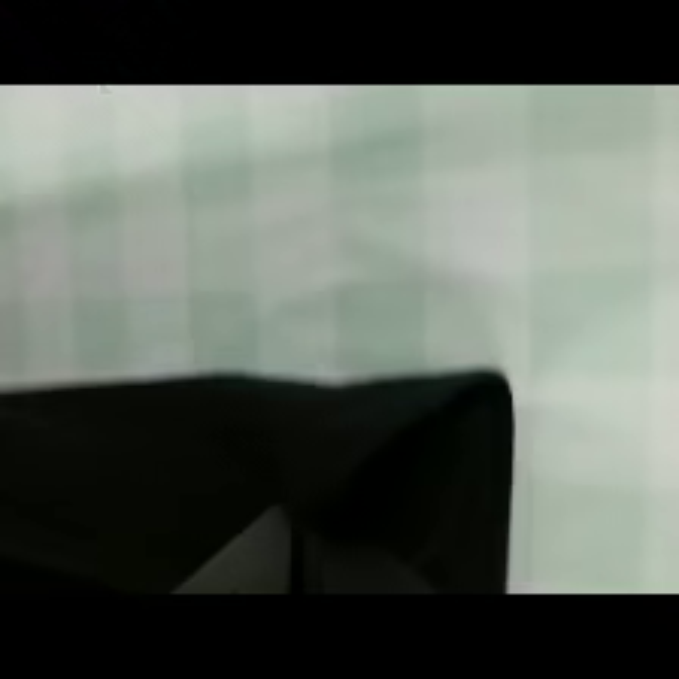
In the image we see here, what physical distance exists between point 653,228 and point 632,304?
0.083 feet

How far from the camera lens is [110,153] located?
1.137 ft

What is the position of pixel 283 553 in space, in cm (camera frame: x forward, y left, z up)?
(15.1, 0.2, -3.8)

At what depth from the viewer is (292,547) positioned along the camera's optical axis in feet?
0.548

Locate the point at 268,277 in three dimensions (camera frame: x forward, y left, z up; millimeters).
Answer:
(306, 12, 44)

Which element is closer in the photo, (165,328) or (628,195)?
(628,195)

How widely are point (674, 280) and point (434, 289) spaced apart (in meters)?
0.080

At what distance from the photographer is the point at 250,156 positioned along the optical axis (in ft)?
0.999

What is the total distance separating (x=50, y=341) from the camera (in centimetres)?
38.3

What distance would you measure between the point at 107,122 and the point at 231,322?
0.405ft

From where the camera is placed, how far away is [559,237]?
24.3 centimetres

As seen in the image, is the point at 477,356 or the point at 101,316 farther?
the point at 101,316

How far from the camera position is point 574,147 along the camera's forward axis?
0.238 meters

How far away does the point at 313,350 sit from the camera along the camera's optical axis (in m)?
0.297

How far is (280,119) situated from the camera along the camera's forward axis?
0.295m

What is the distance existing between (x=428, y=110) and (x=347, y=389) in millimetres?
114

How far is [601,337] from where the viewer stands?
0.240 m

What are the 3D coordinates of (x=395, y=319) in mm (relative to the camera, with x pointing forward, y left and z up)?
(277, -40, 23)

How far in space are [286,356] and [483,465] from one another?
0.095 meters

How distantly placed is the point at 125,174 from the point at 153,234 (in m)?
0.034
